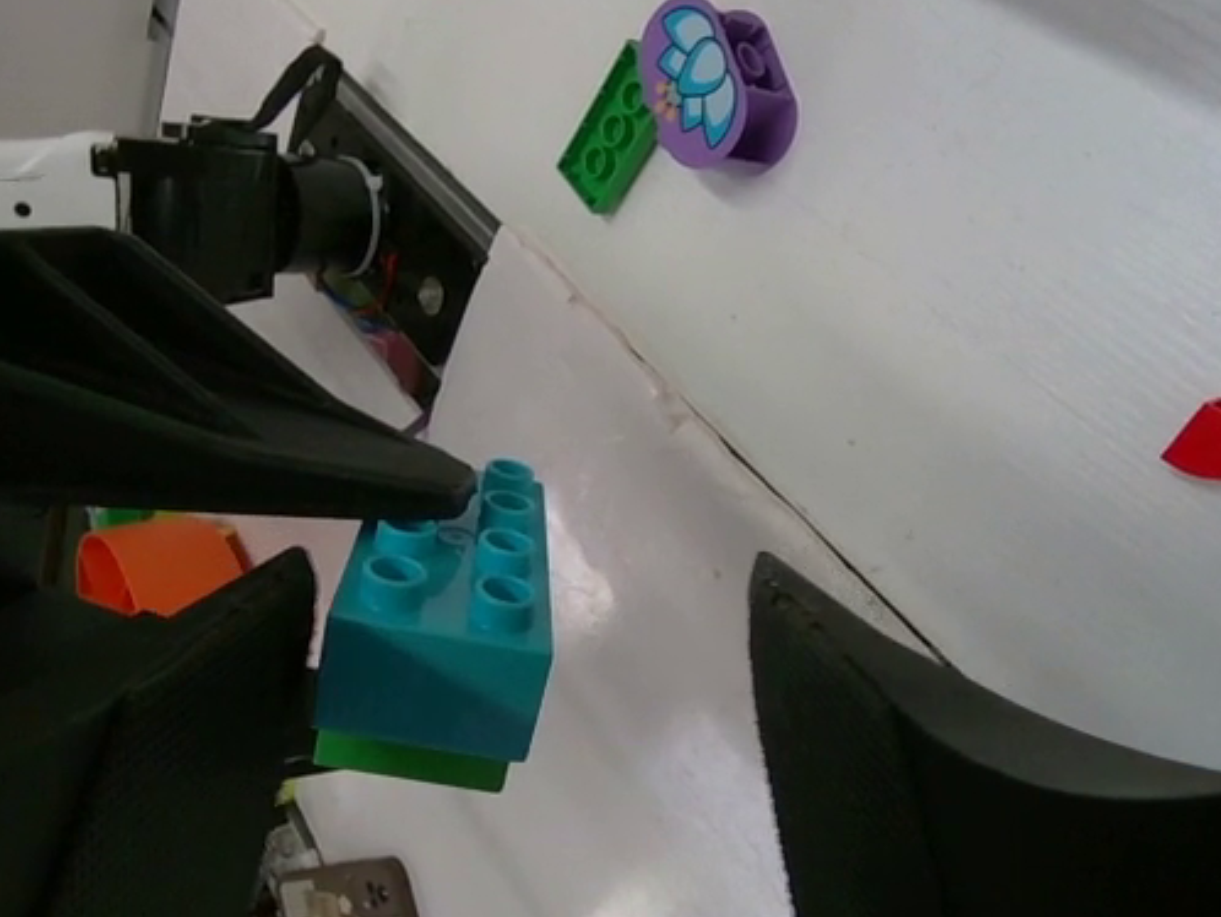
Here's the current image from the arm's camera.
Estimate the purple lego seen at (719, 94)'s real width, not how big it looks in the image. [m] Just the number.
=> 0.052
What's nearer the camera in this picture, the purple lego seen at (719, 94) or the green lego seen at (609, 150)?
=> purple lego
